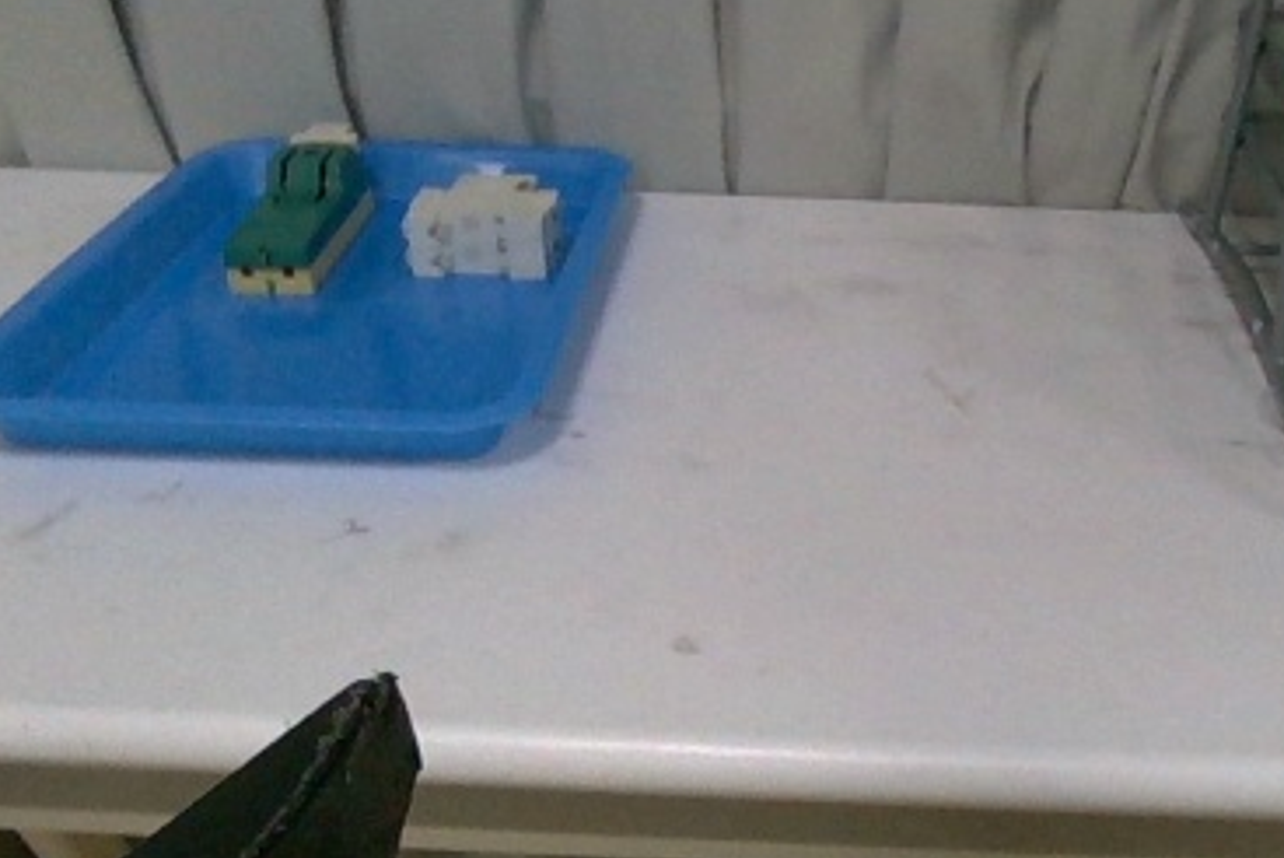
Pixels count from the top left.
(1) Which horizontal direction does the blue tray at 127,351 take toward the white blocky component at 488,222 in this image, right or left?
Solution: Right
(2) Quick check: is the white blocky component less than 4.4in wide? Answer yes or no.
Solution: Yes
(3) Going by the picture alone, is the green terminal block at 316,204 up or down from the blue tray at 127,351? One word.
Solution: Up
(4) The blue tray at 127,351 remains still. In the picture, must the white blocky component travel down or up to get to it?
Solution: Down
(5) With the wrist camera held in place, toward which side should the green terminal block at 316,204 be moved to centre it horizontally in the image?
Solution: Right
